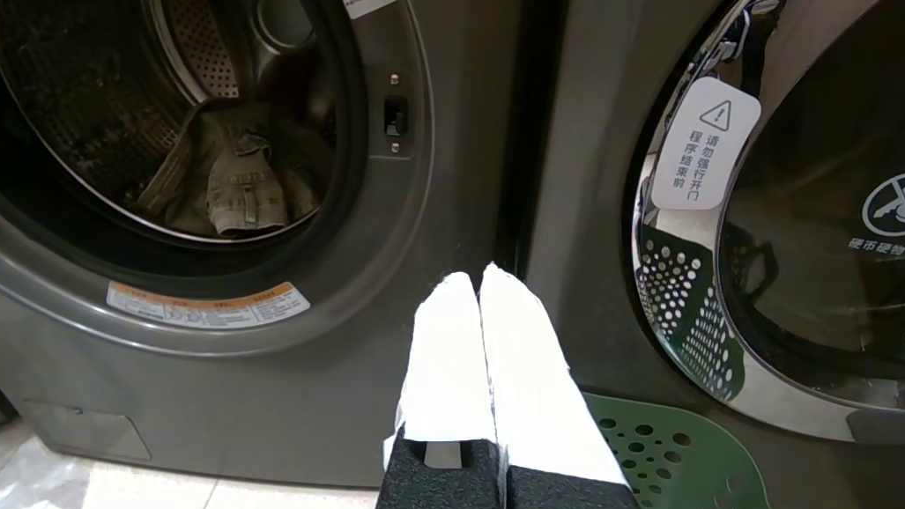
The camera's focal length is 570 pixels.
Query: Whats the length of the white sticker near (720, 110)
I need it in millimeters.
Result: approximately 94 mm
Query: what depth is the laundry basket near (688, 467) at
I need it in millimeters.
Result: approximately 618 mm
Query: To grasp the white sticker near (720, 110), what opening width is needed, in millimeters?
Result: approximately 53 mm
Query: How far away does the white sticker near (720, 110) sit from the point where this was shot, in millimeters?
Result: approximately 388 mm
